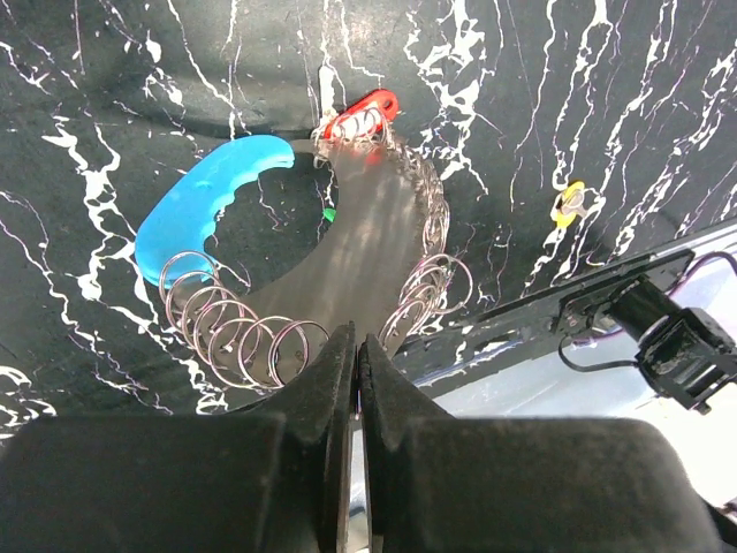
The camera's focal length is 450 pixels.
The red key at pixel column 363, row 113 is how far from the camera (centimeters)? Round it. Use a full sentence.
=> Along the camera's viewing axis, the red key at pixel column 363, row 113 is 26 centimeters out.
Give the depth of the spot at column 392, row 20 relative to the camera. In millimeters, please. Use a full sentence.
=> The camera is separated from the spot at column 392, row 20 by 236 millimeters.
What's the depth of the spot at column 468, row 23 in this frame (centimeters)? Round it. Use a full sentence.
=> The camera is separated from the spot at column 468, row 23 by 25 centimeters.
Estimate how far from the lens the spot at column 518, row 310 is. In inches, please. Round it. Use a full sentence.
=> From where the picture was taken, the spot at column 518, row 310 is about 19 inches away.
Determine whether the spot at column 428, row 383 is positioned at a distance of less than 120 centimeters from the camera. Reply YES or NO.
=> YES
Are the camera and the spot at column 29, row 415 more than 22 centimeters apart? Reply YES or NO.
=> YES
